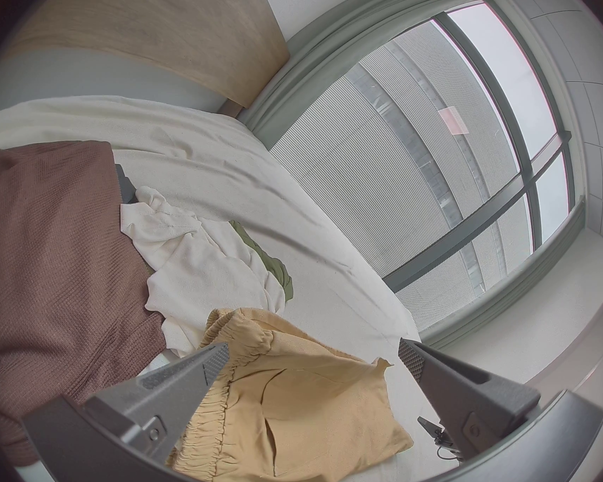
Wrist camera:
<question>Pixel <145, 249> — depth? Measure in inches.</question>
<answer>about 6.3 inches</answer>
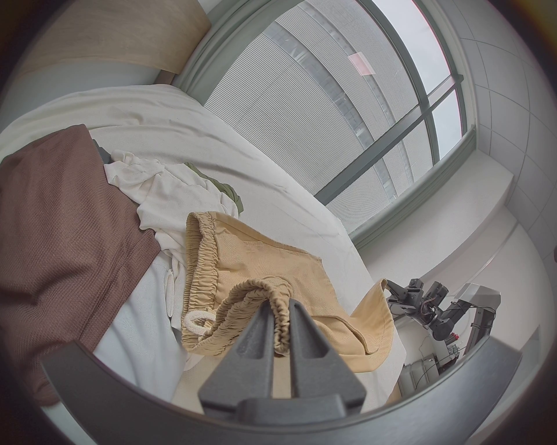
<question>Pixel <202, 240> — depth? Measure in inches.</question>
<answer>about 6.4 inches</answer>
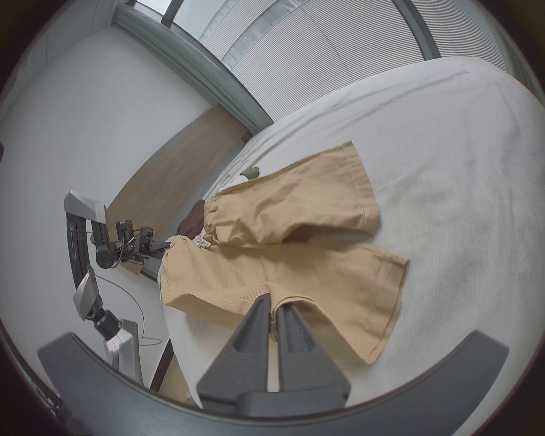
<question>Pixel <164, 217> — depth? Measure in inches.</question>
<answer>about 32.9 inches</answer>
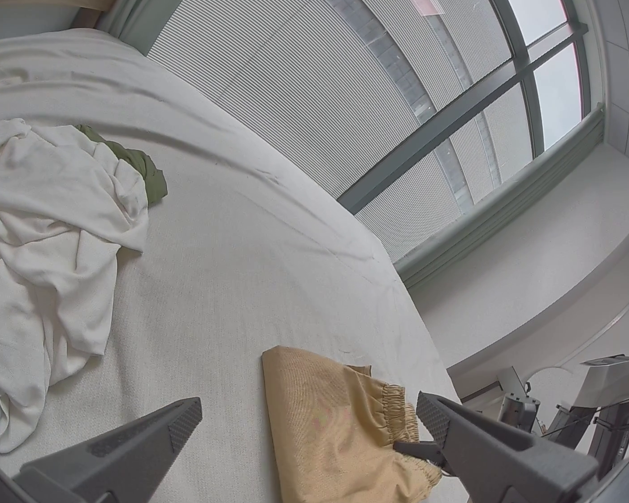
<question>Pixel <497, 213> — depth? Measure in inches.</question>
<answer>about 63.6 inches</answer>
